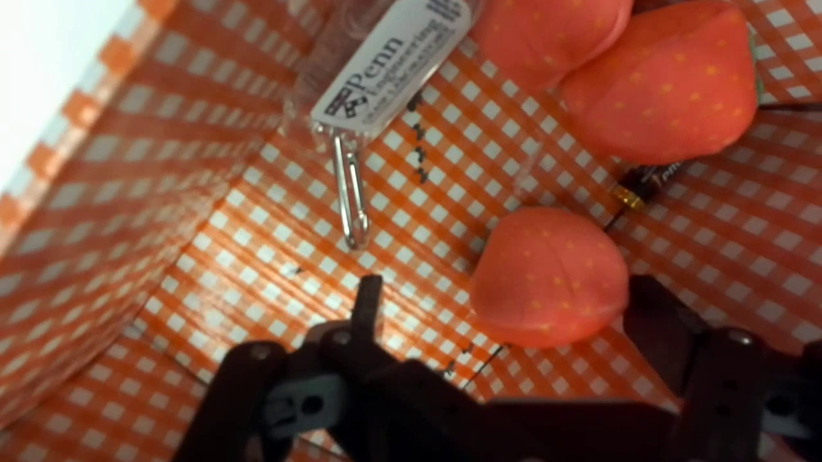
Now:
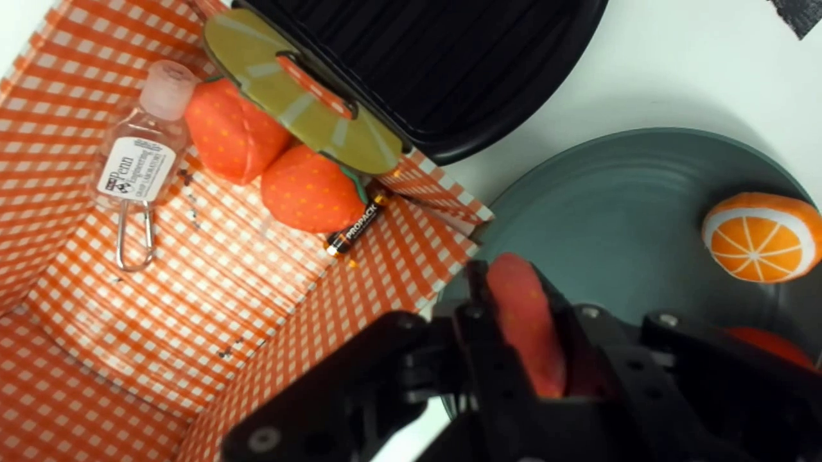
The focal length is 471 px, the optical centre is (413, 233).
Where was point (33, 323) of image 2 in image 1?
[158, 351]
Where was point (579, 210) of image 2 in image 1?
out of view
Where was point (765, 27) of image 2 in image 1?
out of view
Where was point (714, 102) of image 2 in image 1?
out of view
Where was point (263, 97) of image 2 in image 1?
out of view
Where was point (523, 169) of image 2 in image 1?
out of view
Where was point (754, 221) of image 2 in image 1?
out of view
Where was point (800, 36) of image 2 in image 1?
out of view
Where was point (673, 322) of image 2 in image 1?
on the gripper
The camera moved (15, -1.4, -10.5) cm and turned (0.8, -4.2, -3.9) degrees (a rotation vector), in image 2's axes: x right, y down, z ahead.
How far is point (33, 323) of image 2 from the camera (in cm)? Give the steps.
Match in image 1: (158, 351)
Lens distortion: small
Without the rotation = (158, 351) rotated by (-0.8, 4.2, 3.9) degrees = (193, 338)
Disparity in x = 193 - 33 = 160 px
Pixels from centre = 193 - 413 = -220 px
Depth = (focal length · move right - pixels from centre · move ahead) / disparity = (471 · 15 - (-220) · (-10.5)) / 160 = (7065 - 2310) / 160 = 4755 / 160 = 29.7 cm
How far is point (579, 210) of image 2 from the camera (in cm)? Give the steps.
Match in image 1: out of view, so can't triangulate
Estimated depth ≈ 29.6 cm
